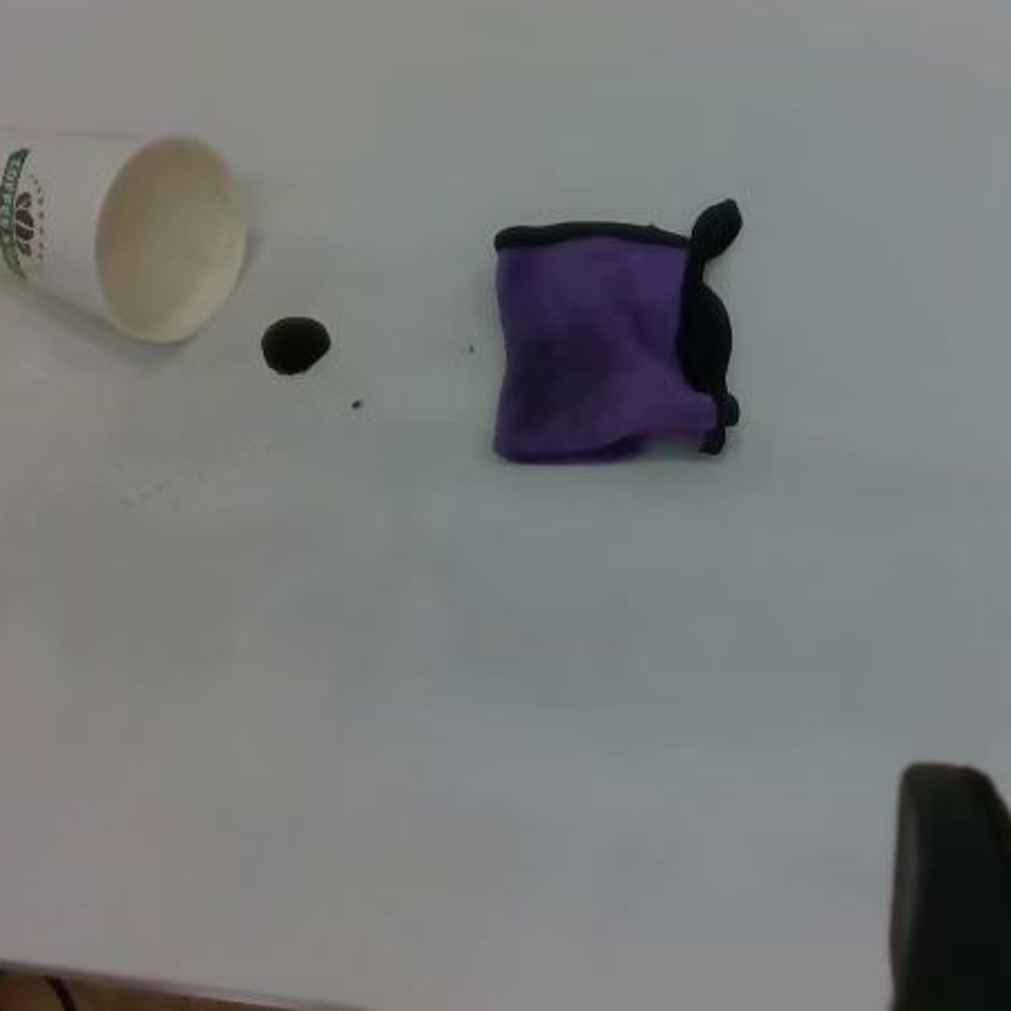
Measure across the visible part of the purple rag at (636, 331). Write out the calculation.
Real span ≈ 9.9 cm
Edges: (503, 331), (730, 331)
Span in pixels = 730 - 503 = 227 px
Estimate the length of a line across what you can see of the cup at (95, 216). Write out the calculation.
Real span ≈ 7.3 cm
Edges: (93, 313), (98, 135)
Span in pixels = √((98 - 93)² + (313 - 135)²) = 178 px
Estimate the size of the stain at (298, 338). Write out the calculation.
Real span ≈ 2.8 cm
Edges: (271, 367), (315, 322)
Span in pixels = √((315 - 271)² + (367 - 322)²) = 63 px
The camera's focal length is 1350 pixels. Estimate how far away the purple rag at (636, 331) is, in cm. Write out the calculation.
Distance from the camera = focal length × real span / span in pixels = 1350 × 9.9 / 227 = 58.9 cm
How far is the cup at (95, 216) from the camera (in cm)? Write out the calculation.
Distance from the camera = focal length × real span / span in pixels = 1350 × 7.3 / 178 = 55.4 cm
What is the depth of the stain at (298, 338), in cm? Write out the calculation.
Distance from the camera = focal length × real span / span in pixels = 1350 × 2.8 / 63 = 60.0 cm
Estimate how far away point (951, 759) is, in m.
0.49
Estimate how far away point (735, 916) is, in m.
0.46
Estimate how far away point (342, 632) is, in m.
0.53
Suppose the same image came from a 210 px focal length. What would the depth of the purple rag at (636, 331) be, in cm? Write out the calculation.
Distance from the camera = focal length × real span / span in pixels = 210 × 9.9 / 227 = 9.2 cm
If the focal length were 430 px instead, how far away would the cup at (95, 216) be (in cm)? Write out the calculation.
Distance from the camera = focal length × real span / span in pixels = 430 × 7.3 / 178 = 17.6 cm
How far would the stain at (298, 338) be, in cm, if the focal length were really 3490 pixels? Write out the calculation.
Distance from the camera = focal length × real span / span in pixels = 3490 × 2.8 / 63 = 155.1 cm
